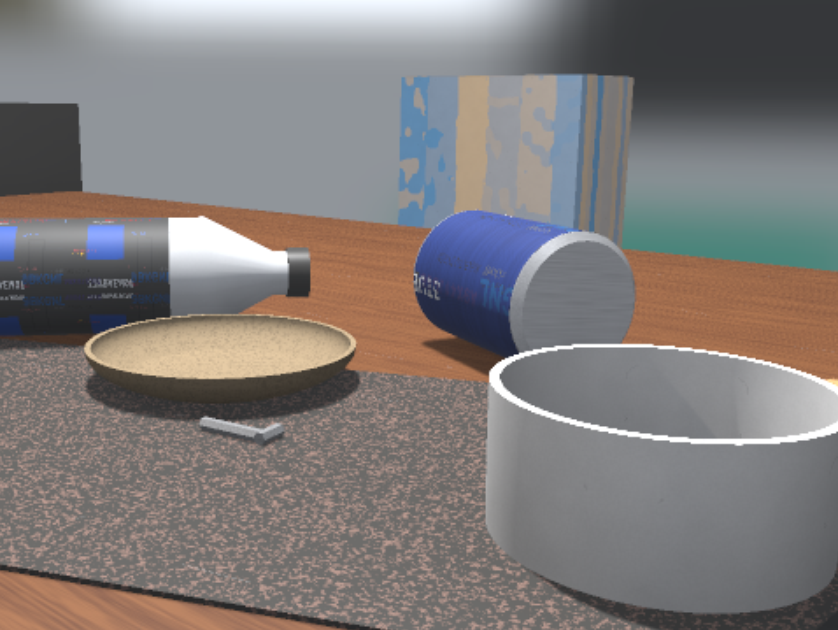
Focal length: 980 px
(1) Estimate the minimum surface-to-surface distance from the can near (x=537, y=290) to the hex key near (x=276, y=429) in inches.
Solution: 5
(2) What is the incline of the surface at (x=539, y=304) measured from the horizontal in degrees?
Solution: 90
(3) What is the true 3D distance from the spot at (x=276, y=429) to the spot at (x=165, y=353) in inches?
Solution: 6
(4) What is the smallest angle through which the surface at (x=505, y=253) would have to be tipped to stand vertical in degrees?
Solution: 42
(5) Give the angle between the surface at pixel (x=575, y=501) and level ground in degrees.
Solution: 89
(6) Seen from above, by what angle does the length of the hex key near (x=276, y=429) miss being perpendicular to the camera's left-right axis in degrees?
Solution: 63
